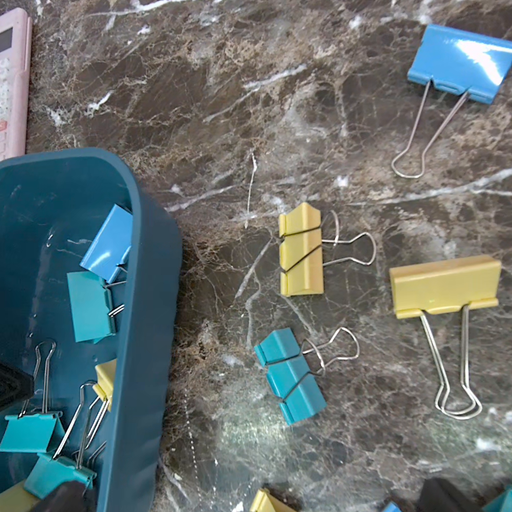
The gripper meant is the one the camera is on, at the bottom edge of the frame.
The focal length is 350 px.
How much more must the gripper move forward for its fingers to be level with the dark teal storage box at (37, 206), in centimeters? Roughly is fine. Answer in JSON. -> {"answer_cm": 21}
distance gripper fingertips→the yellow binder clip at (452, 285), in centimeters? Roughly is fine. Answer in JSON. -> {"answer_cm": 15}
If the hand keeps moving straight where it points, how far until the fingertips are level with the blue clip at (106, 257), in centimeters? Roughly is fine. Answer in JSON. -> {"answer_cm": 18}
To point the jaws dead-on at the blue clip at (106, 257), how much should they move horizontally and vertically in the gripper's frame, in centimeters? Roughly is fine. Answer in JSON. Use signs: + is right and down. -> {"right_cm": -11, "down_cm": 0}
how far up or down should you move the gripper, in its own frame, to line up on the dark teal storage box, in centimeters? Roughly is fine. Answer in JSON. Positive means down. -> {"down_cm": -3}
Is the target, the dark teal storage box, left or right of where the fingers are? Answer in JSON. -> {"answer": "left"}
